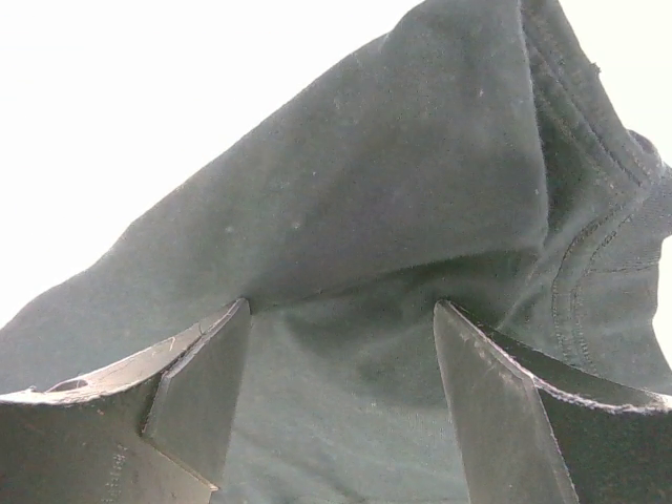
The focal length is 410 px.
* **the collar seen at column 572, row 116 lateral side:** right
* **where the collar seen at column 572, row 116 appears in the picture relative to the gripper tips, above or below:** above
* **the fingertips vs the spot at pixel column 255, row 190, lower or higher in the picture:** lower
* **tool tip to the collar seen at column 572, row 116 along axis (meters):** 0.012
